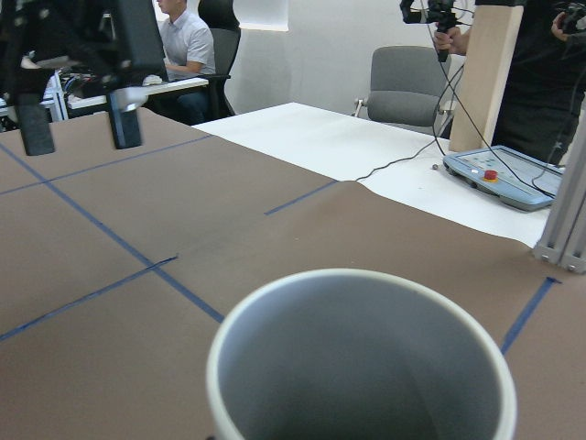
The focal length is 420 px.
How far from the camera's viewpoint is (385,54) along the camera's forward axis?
233.1cm

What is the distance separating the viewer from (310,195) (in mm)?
770

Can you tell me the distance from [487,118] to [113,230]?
100.5cm

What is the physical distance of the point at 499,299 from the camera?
518mm

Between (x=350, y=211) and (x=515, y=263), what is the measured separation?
26.0 cm

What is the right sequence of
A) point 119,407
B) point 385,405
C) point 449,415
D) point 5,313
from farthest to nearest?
point 5,313 > point 119,407 > point 385,405 > point 449,415

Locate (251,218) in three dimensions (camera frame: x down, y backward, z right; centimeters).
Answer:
(0.0, -69.4, -7.0)

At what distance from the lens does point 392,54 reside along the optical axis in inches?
90.84

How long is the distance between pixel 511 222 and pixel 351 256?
47.2 cm

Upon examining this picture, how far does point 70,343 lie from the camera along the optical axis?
17.77 inches

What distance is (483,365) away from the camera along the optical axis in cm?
12.3

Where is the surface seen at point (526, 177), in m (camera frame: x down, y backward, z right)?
(-0.099, -1.015, 0.556)

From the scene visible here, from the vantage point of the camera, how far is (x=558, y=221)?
1.782 feet

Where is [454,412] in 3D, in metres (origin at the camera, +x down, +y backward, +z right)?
(0.062, -0.136, 0.052)

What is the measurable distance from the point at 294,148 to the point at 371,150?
23.2 centimetres

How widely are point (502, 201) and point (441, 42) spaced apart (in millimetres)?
452

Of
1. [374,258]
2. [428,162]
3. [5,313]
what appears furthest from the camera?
[428,162]

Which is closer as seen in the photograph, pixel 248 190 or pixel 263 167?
pixel 248 190

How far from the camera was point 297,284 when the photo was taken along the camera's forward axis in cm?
15.5

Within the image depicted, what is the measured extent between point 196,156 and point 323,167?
36.3 centimetres

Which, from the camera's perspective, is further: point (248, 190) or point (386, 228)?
point (248, 190)

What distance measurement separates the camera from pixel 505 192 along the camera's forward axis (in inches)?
37.26

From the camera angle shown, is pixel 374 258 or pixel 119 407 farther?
pixel 374 258
